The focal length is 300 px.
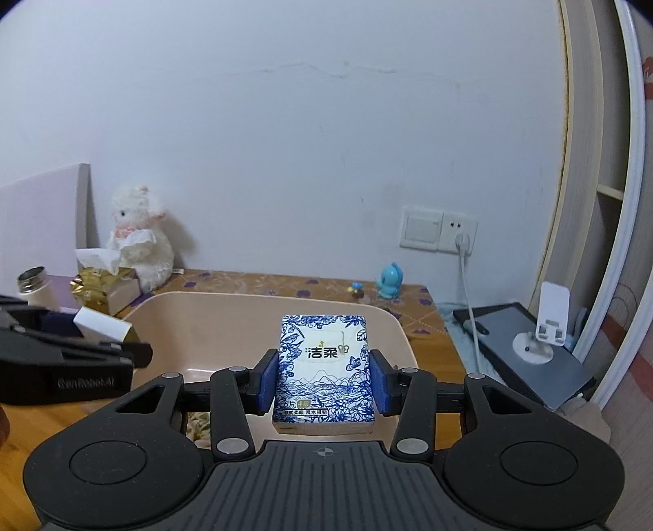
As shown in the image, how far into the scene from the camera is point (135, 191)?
1.726 ft

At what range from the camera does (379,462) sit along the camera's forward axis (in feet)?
0.172

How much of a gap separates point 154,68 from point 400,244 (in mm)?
698

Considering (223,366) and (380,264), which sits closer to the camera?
(223,366)

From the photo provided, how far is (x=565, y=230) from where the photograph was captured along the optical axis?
56.2cm

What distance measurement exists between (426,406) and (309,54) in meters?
0.632

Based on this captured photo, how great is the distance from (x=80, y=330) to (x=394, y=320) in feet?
0.957

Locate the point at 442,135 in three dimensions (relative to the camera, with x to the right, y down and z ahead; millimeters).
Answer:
(241, -303, 529)

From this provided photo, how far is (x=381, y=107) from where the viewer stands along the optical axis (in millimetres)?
515

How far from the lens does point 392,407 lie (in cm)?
10.0

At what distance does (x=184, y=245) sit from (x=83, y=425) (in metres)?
0.686

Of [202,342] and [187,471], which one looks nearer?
[187,471]

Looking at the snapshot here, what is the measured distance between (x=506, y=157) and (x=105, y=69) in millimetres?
979

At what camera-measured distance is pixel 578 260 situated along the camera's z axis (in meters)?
0.577

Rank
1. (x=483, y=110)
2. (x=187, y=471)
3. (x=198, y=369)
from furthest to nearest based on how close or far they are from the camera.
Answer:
1. (x=483, y=110)
2. (x=198, y=369)
3. (x=187, y=471)

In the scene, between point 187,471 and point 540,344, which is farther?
point 540,344

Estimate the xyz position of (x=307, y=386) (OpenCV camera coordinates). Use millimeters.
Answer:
(-7, 41, 121)

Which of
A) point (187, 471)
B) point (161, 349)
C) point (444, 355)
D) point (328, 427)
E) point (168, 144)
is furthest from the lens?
point (168, 144)

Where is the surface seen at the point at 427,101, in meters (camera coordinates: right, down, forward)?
(0.207, -0.367, 0.500)

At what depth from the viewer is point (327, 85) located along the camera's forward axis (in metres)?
0.502

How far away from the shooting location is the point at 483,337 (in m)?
0.548

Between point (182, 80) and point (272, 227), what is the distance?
1.315ft

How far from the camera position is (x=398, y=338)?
0.982ft
